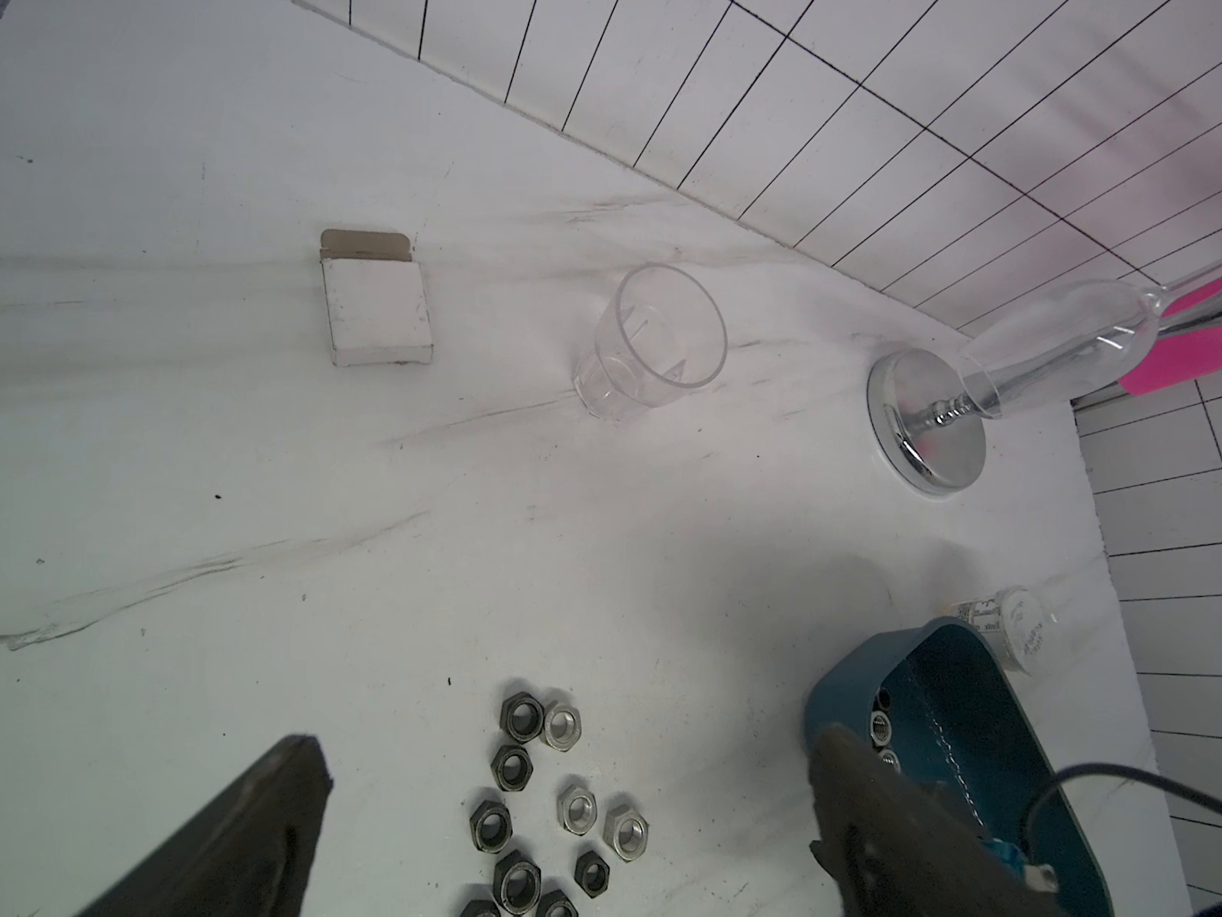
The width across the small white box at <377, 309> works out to 61 mm.
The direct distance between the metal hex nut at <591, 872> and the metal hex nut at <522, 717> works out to 93 mm.
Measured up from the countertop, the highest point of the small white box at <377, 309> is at 20 mm.
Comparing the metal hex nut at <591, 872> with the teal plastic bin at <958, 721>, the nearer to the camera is the metal hex nut.
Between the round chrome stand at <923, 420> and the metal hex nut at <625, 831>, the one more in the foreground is the metal hex nut.
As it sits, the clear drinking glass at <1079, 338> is 202 mm tall.
